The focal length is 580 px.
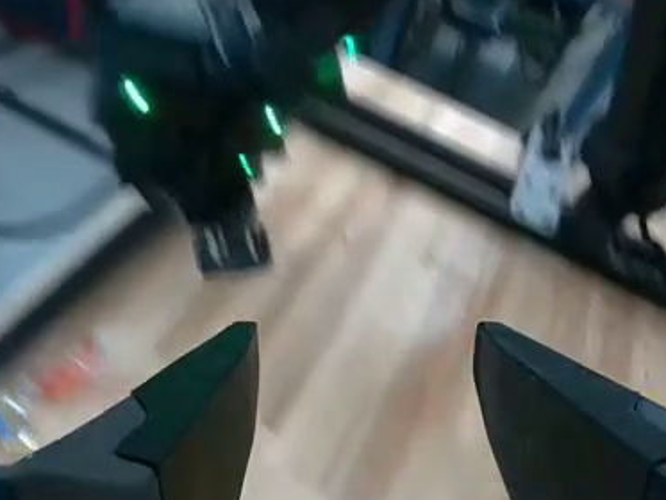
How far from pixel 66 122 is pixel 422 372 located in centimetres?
166.7

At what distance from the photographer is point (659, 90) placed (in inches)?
18.16

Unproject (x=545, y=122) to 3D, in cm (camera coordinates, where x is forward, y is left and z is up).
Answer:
(74.8, -27.3, 16.4)

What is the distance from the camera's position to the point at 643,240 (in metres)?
0.62

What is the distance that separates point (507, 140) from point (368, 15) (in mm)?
462

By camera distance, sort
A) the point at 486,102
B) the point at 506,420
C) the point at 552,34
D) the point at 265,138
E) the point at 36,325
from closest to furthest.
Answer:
the point at 506,420 → the point at 265,138 → the point at 36,325 → the point at 486,102 → the point at 552,34

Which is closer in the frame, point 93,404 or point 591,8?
point 93,404

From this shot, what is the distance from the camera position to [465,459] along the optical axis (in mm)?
440

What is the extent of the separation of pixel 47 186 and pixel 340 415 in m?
1.45

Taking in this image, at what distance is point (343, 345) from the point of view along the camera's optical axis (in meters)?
0.48

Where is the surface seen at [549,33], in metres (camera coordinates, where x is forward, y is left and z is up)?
(2.534, -0.943, 0.948)

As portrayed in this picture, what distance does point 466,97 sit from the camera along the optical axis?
7.557ft

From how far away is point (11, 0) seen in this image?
190.0cm

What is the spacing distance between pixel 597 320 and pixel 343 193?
281 mm

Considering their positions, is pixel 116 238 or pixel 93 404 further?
pixel 116 238

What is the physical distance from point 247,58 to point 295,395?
250mm

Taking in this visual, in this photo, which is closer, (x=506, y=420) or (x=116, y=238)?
(x=506, y=420)

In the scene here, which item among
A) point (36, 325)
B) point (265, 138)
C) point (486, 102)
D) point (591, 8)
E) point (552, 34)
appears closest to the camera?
point (265, 138)

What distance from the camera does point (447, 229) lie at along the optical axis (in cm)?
60.4

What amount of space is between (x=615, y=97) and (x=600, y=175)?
82mm

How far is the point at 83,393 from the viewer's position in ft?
1.30

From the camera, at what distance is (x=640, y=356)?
556 millimetres

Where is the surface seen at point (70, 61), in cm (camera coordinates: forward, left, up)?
(198.5, 91.3, 65.5)
